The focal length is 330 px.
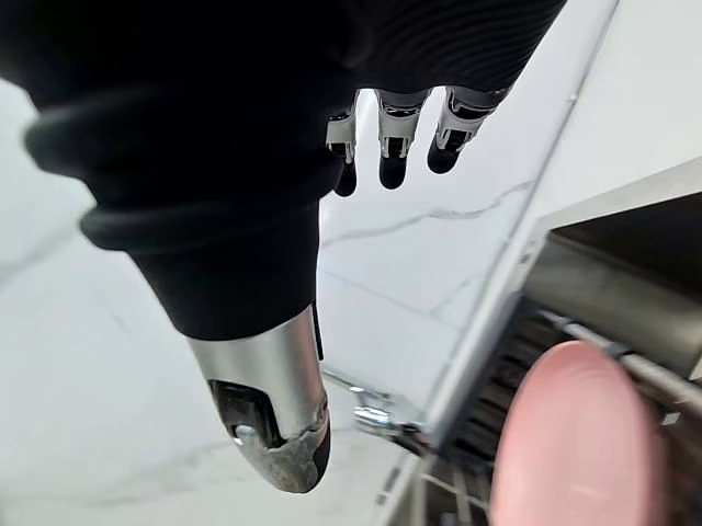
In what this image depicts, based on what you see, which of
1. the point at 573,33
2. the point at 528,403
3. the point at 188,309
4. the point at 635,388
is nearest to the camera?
the point at 188,309

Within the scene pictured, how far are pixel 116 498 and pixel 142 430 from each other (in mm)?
125

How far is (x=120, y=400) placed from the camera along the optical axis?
1.958 ft

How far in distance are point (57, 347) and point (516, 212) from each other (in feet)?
2.692

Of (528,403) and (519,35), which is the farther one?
(528,403)

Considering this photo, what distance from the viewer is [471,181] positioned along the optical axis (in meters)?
0.522

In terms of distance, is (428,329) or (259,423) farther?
(428,329)

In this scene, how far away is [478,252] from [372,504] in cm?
46.6

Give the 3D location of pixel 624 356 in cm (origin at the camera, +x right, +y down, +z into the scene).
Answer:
(19.6, 5.6, 22.7)

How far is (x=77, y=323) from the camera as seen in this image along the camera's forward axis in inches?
23.92

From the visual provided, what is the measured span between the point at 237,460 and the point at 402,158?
2.029 feet

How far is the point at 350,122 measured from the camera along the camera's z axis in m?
0.143

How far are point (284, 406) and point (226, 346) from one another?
0.070ft

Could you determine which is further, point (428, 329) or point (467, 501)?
point (428, 329)

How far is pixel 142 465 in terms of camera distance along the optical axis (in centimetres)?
59.2

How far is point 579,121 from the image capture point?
0.463 m

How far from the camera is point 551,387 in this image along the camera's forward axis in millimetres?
250

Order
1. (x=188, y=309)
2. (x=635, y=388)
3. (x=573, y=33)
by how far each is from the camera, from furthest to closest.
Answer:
(x=573, y=33) > (x=635, y=388) > (x=188, y=309)

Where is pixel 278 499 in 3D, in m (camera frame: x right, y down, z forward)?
(-0.114, 0.405, 0.598)

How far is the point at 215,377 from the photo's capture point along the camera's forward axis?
7.2cm

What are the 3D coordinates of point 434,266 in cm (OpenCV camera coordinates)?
(15.3, -1.5, 53.8)

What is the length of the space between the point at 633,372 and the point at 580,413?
0.042 m

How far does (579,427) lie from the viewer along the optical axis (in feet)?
0.713
